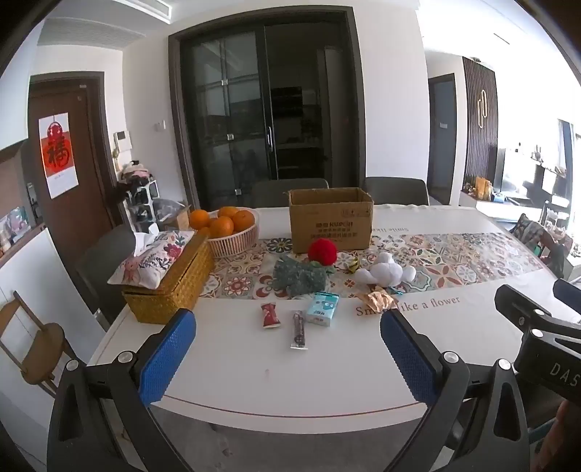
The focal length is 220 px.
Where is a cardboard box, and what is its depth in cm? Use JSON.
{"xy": [330, 217], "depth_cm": 59.0}
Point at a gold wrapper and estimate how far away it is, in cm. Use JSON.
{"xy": [377, 300], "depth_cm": 42.8}
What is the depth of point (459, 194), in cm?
237.8
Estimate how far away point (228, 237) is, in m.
0.624
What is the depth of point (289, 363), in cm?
35.2
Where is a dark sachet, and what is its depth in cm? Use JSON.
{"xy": [298, 329], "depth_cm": 40.0}
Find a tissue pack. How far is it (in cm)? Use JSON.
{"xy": [322, 308], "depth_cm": 42.5}
